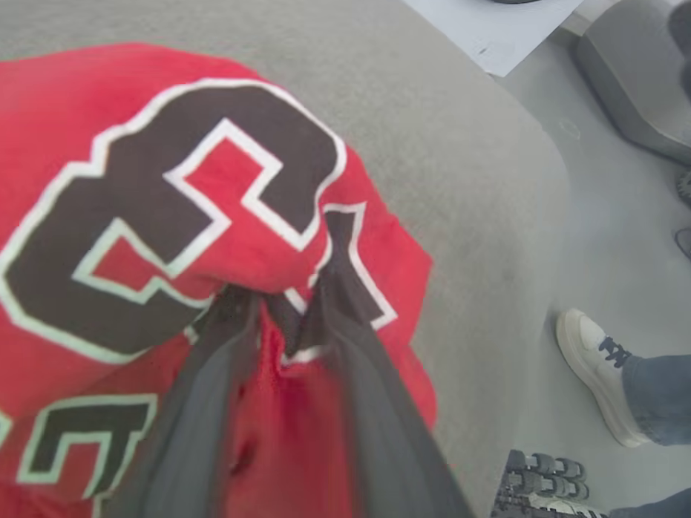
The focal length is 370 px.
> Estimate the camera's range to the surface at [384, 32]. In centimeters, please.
37.1 cm
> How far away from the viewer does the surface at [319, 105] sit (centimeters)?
26.2 cm
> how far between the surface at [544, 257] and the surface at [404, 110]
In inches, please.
6.8 in
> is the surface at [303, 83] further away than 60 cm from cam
no
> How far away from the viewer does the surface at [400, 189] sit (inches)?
10.4 in
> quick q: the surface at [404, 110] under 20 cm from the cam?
no
